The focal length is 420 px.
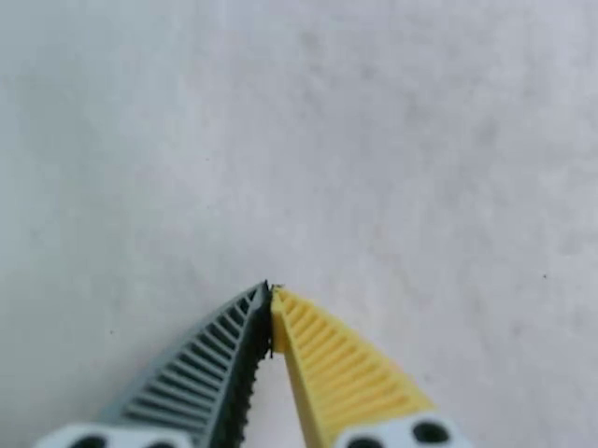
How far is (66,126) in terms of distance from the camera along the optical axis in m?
0.161

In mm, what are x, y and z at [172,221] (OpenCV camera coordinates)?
(-46, -1, 152)

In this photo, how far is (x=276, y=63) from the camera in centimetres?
16.3

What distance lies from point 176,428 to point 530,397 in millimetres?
116

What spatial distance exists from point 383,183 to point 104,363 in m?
0.115

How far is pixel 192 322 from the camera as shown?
14.5 centimetres

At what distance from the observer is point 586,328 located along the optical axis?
0.141m

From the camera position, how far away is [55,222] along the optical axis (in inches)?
6.04

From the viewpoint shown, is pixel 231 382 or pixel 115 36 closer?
pixel 231 382

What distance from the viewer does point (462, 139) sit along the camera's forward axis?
15.5 centimetres

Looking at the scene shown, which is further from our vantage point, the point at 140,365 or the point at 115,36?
the point at 115,36

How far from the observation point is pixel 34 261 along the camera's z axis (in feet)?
0.494

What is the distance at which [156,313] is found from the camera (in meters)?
0.146

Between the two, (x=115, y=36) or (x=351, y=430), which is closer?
(x=351, y=430)

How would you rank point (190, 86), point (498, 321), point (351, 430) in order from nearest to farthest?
point (351, 430)
point (498, 321)
point (190, 86)

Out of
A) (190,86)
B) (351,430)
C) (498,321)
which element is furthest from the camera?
(190,86)

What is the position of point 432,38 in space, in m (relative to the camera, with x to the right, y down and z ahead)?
(0.051, -0.072, 0.163)

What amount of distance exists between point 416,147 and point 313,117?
0.040m

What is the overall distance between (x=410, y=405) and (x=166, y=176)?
0.115m

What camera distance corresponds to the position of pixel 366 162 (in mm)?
154

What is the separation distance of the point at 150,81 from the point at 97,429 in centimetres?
13.0

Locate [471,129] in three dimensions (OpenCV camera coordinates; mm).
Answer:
(63, -35, 156)
